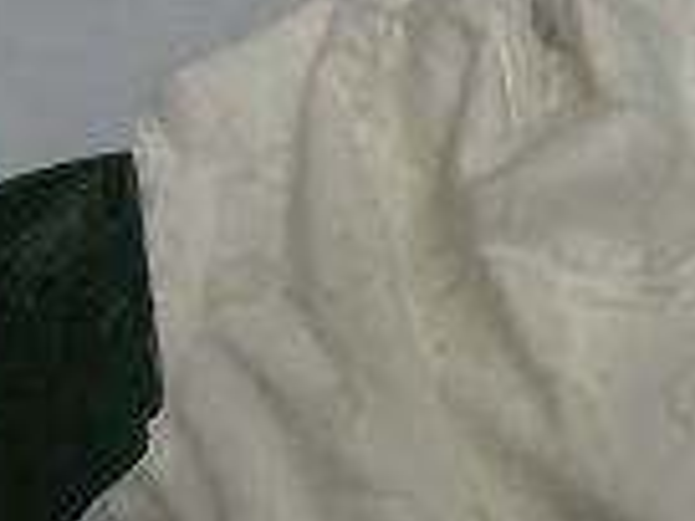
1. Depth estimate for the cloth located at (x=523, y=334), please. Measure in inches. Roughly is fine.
~9 in.
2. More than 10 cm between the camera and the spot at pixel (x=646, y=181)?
Yes.
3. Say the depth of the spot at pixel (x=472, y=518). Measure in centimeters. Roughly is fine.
~23 cm.
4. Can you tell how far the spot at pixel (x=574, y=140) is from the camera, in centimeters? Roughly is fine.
~24 cm.
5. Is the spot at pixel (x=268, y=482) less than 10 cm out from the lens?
No.
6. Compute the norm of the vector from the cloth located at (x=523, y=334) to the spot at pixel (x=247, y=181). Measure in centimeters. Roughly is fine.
~8 cm.
